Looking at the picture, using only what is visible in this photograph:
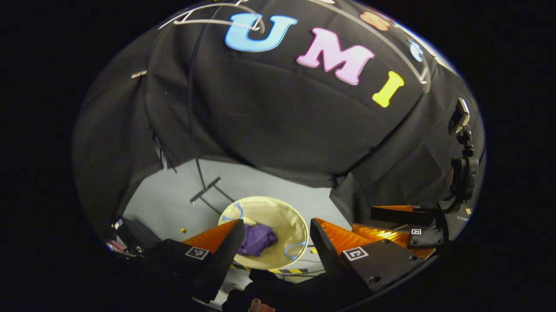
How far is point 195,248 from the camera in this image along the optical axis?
2.48 inches

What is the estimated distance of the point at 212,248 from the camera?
0.072 meters

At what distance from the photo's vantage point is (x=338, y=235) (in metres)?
0.095

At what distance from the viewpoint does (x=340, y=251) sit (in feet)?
0.228

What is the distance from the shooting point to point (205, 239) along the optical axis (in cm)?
8.4

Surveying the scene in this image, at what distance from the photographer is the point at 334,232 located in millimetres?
102
